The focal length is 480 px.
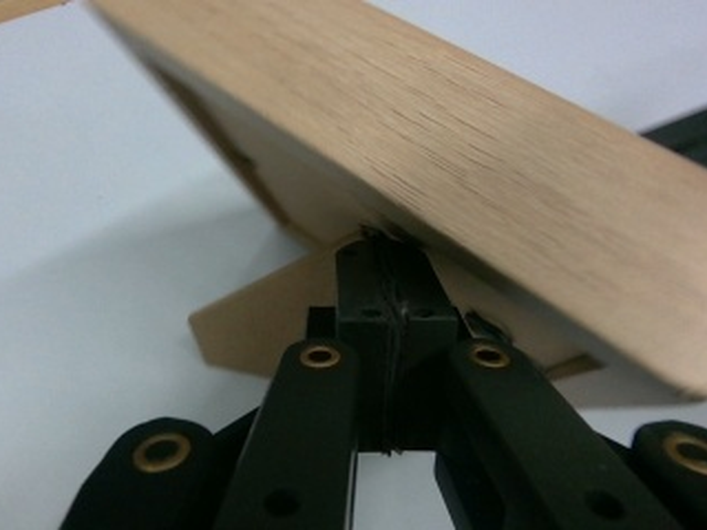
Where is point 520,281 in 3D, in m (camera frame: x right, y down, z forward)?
(0.028, 0.003, 0.083)

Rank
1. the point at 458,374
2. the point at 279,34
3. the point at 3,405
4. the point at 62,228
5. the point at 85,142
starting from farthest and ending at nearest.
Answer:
1. the point at 85,142
2. the point at 62,228
3. the point at 3,405
4. the point at 279,34
5. the point at 458,374

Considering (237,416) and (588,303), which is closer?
(588,303)

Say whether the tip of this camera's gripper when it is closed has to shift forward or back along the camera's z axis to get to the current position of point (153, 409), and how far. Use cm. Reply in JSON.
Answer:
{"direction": "forward", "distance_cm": 4.2}

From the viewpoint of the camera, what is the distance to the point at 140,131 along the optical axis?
229mm

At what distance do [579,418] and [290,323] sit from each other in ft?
0.342

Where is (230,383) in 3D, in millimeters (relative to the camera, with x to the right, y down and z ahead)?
(-42, 41, 163)

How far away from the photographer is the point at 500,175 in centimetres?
9.7

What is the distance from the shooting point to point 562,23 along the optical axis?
12.47 inches

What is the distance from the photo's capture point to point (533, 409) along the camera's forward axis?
0.205 ft

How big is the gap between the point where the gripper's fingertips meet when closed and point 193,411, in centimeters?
8.3

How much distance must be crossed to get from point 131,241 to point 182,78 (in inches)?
3.76

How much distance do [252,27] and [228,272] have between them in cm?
11.1

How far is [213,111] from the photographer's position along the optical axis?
4.99 inches

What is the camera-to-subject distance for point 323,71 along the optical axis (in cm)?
8.9

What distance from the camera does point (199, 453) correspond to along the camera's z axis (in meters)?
0.057

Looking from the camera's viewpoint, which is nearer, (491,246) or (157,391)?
(491,246)

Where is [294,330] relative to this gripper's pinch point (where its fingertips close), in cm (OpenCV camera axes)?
(-2.3, 1.3, 4.0)

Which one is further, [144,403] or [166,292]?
[166,292]

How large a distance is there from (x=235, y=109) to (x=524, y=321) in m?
0.074

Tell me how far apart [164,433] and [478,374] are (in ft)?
0.144

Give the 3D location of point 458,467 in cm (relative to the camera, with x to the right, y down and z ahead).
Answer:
(1.6, 3.1, 7.5)

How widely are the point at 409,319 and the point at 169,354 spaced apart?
0.120m

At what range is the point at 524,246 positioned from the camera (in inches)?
3.49

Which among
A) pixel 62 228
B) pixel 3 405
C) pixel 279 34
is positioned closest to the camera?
pixel 279 34

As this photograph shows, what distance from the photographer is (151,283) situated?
0.183m

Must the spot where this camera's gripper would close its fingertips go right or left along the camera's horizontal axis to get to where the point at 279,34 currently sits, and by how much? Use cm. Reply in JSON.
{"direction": "left", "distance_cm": 1.9}
